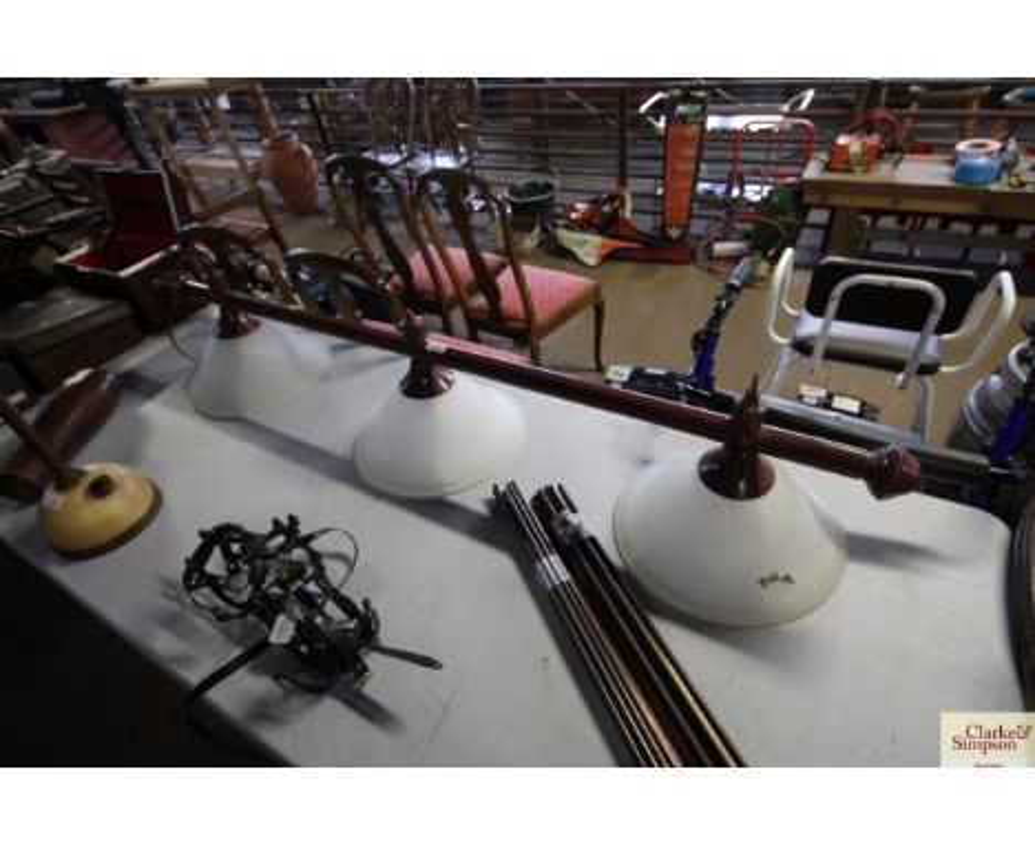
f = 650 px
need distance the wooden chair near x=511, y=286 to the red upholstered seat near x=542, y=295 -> 0.11 m
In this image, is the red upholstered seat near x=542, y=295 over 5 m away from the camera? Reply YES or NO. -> NO
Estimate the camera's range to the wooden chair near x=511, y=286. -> 2.16 m
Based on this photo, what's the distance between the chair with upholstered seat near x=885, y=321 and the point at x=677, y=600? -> 1.16 m
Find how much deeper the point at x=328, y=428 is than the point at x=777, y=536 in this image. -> 0.41 m
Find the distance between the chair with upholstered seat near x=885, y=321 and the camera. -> 1.68 m
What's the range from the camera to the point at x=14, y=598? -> 1.93 m
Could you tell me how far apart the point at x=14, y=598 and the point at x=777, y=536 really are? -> 2.14 m
